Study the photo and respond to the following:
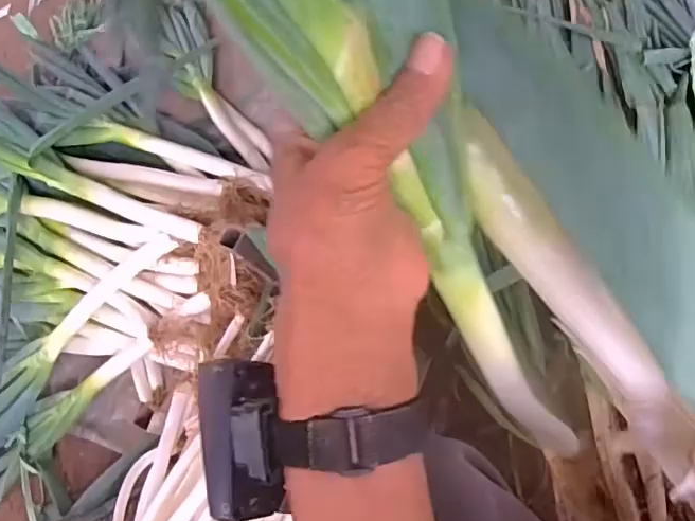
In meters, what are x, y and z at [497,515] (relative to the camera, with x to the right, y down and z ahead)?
(0.078, 0.137, 0.326)

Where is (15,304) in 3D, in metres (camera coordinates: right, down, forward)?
(-0.594, 0.055, 1.048)

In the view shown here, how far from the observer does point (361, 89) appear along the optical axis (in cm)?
24.7

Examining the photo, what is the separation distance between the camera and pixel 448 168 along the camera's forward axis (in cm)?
28.1

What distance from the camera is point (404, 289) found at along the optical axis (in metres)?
0.269

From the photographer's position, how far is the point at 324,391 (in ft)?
0.829

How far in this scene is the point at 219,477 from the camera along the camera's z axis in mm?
265

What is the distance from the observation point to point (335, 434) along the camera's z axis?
25.0 cm

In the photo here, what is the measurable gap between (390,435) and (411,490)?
0.028 m

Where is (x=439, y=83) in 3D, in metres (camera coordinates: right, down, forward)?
(0.033, -0.069, 0.244)

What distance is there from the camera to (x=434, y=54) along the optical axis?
24.1cm

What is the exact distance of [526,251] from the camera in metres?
0.297

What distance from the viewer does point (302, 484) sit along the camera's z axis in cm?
25.8
